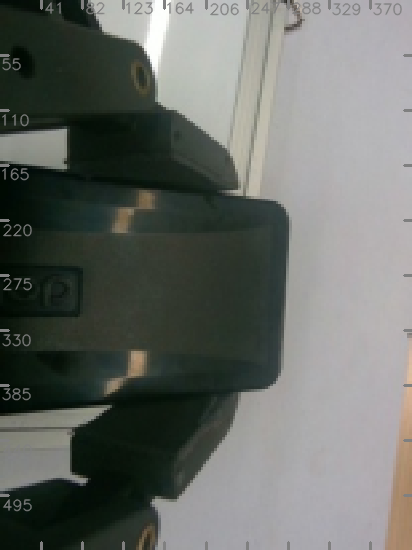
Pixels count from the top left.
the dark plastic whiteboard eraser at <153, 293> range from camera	0.078 m
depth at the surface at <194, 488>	0.168 m
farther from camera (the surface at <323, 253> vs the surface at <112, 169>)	The surface at <323, 253>
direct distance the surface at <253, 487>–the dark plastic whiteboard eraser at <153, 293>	0.148 m
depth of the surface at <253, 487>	0.183 m
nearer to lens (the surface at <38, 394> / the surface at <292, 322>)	The surface at <38, 394>
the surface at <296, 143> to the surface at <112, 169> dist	0.134 m
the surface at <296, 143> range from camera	0.183 m
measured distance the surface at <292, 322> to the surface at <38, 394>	0.140 m
